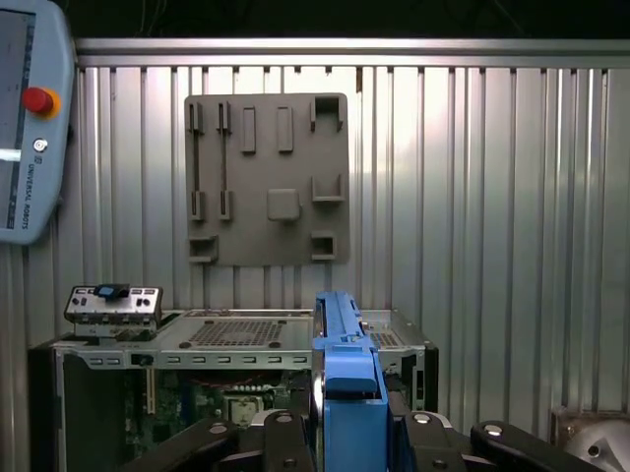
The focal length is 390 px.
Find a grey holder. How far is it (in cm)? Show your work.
Pixel: (268, 154)
Opposite edges: (266, 94), (269, 264)
Size in pixels = √((269 − 266)² + (264 − 94)²) = 170 px
Actual size ≈ 21.5 cm
Depth = focal length × actual size ÷ size in pixels = 390 × 21.5 ÷ 170 = 49.3 cm
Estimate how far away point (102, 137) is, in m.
0.50
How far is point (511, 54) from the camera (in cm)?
50.2
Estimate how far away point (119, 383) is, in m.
0.48
